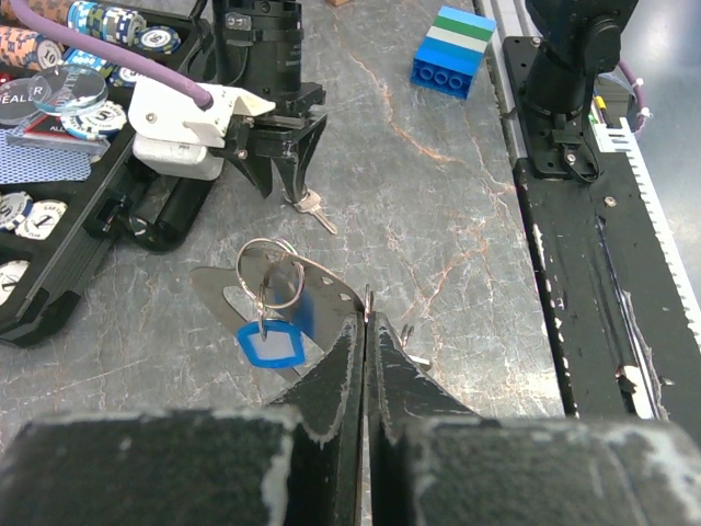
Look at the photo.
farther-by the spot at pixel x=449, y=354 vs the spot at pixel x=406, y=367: 265 mm
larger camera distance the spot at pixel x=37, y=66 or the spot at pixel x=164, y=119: the spot at pixel x=37, y=66
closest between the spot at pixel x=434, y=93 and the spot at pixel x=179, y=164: the spot at pixel x=179, y=164
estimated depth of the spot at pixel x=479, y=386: 353 mm
